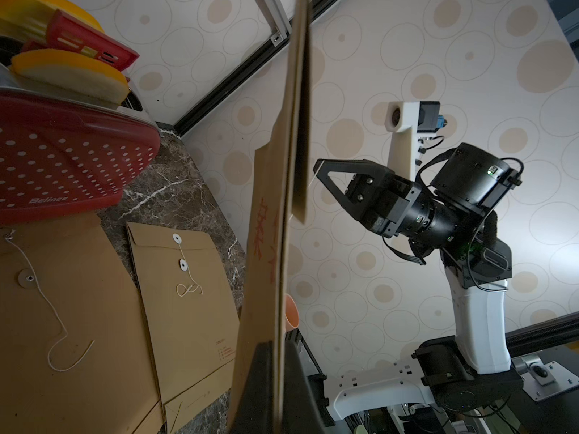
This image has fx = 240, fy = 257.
The surface at <131, 314> is at a depth of 37 centimeters.
Out of the surface at <476, 111> and the surface at <98, 71>, closest to the camera is the surface at <98, 71>.
From the lens, the surface at <206, 333> is about 49 centimeters away.
By my estimate, the surface at <98, 122> is 25 centimeters from the camera.
The real-world distance between the surface at <509, 221> and the surface at <206, 333> is approximately 80 centimeters.
The surface at <509, 221> appears at a camera distance of 68 centimeters.
The surface at <52, 206> has a depth from the camera of 31 centimeters.
